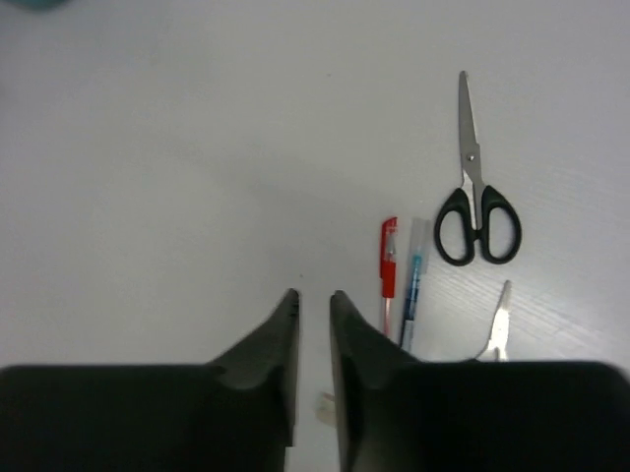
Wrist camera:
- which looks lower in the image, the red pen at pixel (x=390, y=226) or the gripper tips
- The gripper tips
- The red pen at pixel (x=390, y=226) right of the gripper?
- Yep
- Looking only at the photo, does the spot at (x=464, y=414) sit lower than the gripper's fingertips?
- Yep
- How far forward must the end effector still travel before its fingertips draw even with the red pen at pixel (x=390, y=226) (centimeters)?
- Approx. 13.7 cm
